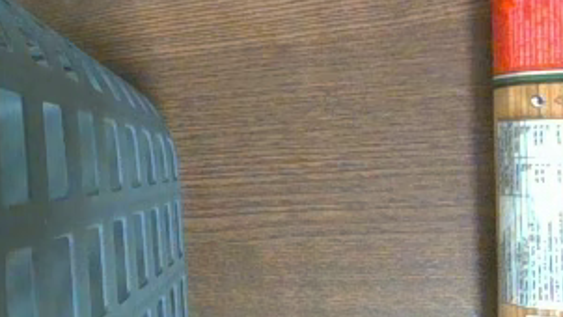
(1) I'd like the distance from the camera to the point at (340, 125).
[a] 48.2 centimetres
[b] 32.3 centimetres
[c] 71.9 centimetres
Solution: [b] 32.3 centimetres
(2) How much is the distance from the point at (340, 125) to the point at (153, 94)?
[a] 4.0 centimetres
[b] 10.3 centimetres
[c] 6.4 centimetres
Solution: [b] 10.3 centimetres
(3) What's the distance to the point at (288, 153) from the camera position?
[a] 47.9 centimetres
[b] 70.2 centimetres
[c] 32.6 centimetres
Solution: [c] 32.6 centimetres
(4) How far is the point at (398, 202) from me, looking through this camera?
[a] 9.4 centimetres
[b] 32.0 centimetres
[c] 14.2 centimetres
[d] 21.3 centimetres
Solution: [b] 32.0 centimetres
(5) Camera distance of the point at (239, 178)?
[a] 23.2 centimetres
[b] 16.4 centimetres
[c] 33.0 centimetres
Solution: [c] 33.0 centimetres
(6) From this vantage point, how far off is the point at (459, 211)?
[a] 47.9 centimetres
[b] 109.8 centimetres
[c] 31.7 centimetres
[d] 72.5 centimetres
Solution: [c] 31.7 centimetres
